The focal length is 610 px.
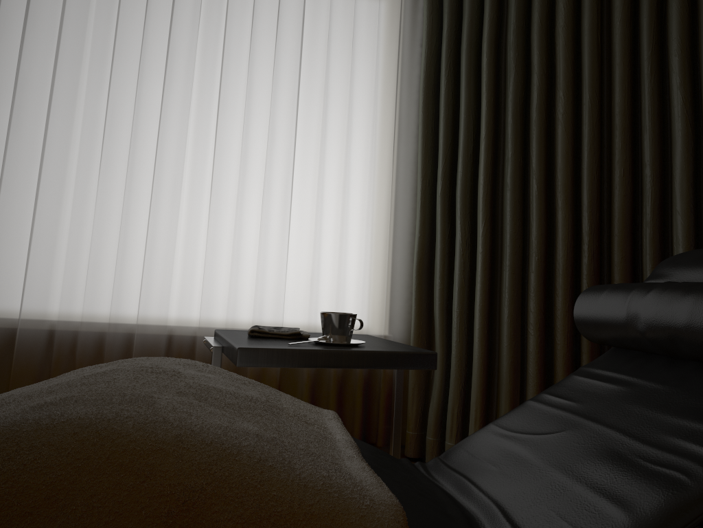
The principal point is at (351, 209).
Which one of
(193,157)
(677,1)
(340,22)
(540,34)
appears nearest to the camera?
(677,1)

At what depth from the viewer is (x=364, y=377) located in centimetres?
248

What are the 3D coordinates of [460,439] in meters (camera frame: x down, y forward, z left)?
(0.86, 2.26, -0.41)

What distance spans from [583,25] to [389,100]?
2.76 feet

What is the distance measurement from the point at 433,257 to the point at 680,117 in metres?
1.04

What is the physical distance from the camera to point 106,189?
7.93ft

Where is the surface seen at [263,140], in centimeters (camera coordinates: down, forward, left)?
(-29, 257, 37)

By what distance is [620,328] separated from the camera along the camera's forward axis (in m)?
1.17

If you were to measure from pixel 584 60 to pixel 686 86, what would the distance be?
1.17 ft

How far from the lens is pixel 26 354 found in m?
2.28

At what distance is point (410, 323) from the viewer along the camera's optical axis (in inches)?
101

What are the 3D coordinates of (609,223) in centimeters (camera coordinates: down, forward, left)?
(5, 217, -93)

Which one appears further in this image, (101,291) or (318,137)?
(318,137)

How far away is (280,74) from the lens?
2.60 m

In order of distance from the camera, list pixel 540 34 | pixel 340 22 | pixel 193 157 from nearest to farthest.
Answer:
pixel 540 34
pixel 193 157
pixel 340 22

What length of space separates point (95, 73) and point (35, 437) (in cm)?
212

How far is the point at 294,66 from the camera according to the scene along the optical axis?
8.56 feet

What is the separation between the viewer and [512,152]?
230 cm

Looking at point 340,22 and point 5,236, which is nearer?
point 5,236

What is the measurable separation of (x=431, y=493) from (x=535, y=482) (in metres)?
0.17

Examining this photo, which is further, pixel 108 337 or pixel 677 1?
pixel 108 337

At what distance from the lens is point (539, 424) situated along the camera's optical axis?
3.80ft

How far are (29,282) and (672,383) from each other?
2184 mm
